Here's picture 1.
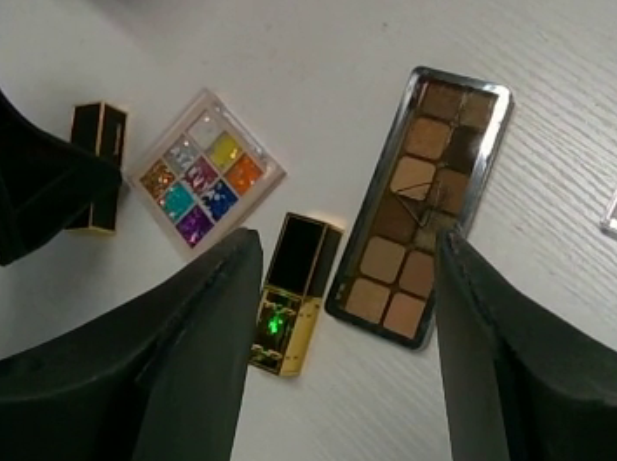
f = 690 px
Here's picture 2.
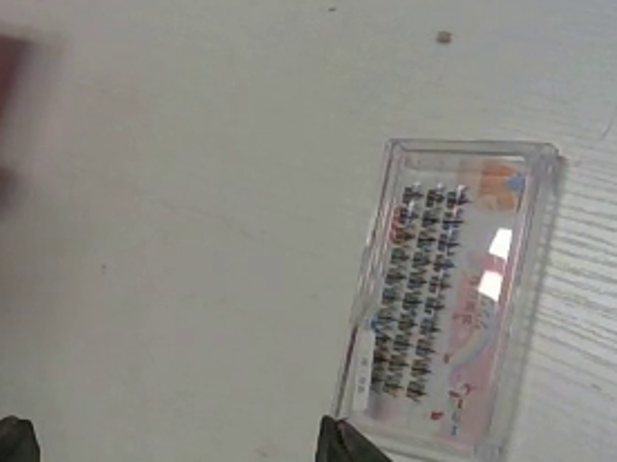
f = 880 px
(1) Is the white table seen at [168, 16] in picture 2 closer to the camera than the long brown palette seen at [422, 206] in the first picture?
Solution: no
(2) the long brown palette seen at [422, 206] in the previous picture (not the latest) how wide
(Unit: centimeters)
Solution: about 5.2 cm
